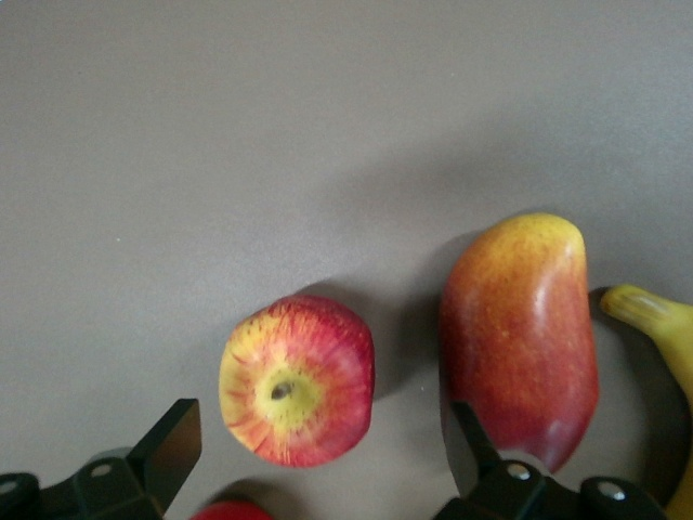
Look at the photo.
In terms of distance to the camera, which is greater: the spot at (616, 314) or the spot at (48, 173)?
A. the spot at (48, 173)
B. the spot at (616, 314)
A
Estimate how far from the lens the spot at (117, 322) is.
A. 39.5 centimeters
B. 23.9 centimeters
B
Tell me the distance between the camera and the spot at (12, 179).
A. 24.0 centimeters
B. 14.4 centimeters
A
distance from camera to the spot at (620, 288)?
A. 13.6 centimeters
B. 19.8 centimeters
B
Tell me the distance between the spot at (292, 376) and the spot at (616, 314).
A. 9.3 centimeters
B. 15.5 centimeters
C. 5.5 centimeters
B
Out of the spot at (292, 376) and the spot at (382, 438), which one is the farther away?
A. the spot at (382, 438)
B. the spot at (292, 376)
A
